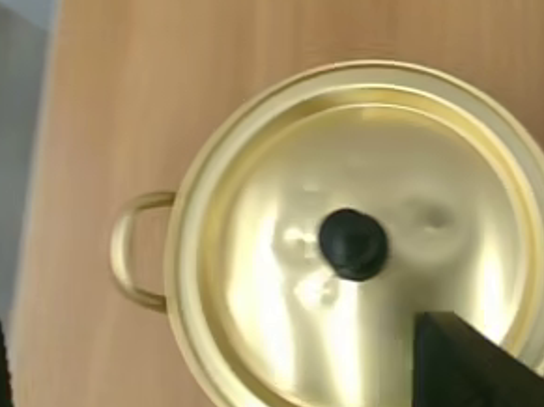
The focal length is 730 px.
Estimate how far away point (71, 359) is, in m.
0.420
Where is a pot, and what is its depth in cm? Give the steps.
Pixel: (352, 256)
Edges: (208, 395), (524, 129)
Span in pixels = √((524 - 208)² + (395 - 129)²) = 413 px
Actual span ≈ 17.2 cm
Depth = focal length · actual span / span in pixels = 730 · 17.2 / 413 = 30.4 cm
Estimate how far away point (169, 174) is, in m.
0.428
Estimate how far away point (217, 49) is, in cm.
43.8
